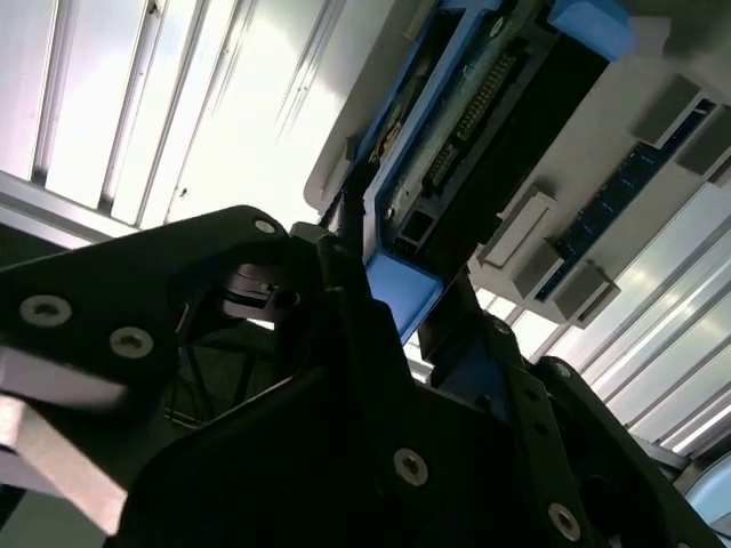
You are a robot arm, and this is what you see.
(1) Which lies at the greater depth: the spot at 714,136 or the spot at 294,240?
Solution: the spot at 714,136
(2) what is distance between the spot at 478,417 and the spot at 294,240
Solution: 60 mm
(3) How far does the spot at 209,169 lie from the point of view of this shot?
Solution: 270 mm
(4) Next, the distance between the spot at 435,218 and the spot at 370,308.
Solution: 33 mm
